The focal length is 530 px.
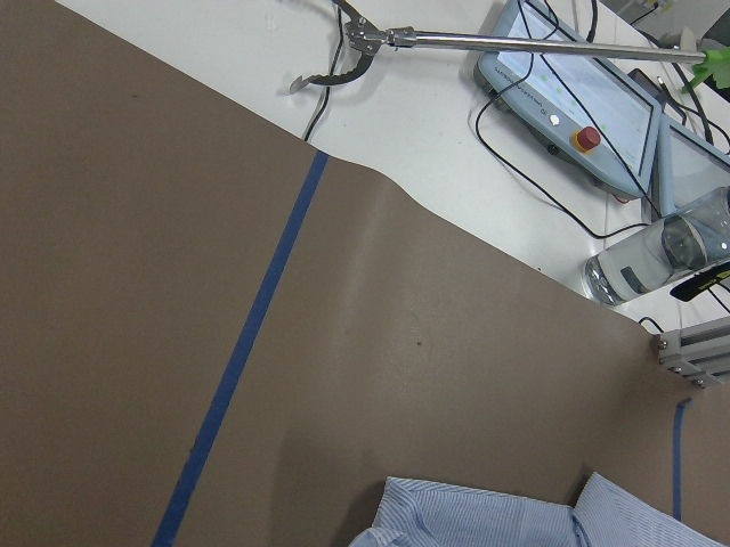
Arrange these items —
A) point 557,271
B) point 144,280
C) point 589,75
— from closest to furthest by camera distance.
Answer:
1. point 144,280
2. point 557,271
3. point 589,75

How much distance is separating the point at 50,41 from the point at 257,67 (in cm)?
23.2

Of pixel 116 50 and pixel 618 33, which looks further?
pixel 618 33

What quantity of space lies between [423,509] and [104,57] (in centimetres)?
37.4

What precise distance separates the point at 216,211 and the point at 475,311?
0.21 m

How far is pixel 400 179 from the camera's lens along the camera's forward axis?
58.2cm

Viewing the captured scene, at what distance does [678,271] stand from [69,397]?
1.885 ft

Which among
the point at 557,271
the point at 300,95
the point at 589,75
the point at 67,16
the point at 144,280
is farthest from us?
the point at 589,75

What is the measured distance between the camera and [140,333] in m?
0.31

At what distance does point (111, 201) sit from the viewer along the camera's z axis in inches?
12.95

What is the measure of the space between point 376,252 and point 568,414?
20.8cm

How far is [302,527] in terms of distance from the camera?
31.4 cm

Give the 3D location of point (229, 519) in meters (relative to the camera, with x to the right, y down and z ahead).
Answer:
(-0.076, 0.136, 0.298)

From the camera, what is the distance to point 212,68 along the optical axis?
1.725ft

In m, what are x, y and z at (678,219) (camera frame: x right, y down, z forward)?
(0.329, -0.060, 0.558)

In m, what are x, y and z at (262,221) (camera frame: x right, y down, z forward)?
(-0.072, -0.039, 0.371)

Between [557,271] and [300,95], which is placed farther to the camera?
[557,271]

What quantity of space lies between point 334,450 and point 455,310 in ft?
0.49

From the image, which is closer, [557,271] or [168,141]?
[168,141]

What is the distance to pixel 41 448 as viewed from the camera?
27.0 centimetres

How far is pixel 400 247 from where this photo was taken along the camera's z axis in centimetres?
41.7

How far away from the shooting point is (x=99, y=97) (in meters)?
0.35

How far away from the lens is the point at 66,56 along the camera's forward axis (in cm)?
34.8
